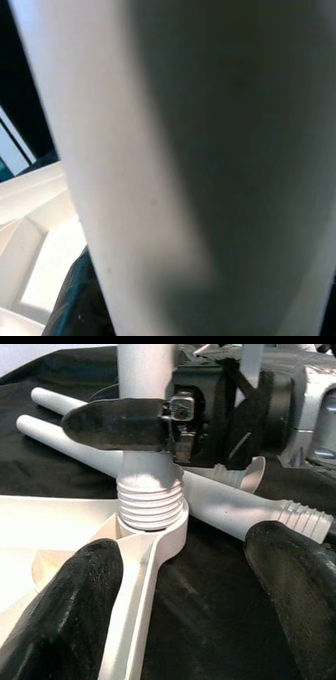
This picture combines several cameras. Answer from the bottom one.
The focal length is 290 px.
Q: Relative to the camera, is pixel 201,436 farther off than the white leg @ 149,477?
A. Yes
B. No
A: B. No
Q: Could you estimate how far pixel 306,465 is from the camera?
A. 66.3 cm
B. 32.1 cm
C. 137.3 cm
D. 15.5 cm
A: D. 15.5 cm
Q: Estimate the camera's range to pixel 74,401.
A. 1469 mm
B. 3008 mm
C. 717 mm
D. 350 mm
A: D. 350 mm
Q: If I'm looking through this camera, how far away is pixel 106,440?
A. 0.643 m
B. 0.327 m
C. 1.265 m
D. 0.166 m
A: D. 0.166 m
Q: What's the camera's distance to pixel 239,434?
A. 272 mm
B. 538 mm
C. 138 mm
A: C. 138 mm
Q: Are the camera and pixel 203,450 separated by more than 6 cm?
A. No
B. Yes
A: B. Yes
